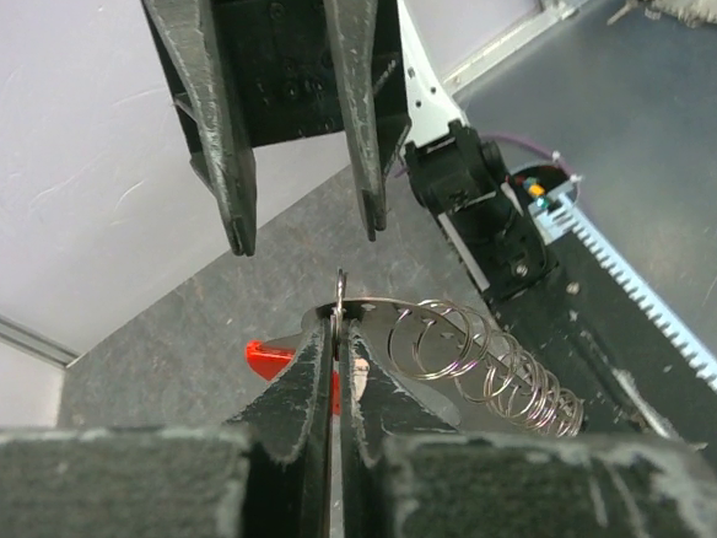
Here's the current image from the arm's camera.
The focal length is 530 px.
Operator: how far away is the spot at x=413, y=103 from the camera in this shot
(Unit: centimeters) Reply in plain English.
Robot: Somewhere near 49.6 centimeters.
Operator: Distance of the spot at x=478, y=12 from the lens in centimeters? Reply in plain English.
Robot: Looks like 74.9 centimeters.
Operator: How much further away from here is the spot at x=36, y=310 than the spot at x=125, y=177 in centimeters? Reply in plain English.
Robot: Depth difference is 11.8 centimeters.
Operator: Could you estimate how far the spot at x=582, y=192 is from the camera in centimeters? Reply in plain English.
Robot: The depth is 56.9 centimeters.
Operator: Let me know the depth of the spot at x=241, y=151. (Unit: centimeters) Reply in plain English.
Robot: It's 15.1 centimeters away.
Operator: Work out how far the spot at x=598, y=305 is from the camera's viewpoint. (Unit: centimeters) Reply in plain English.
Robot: Roughly 49.4 centimeters.
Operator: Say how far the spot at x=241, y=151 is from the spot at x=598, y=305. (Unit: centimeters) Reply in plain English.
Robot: Around 43.3 centimeters, point to point.
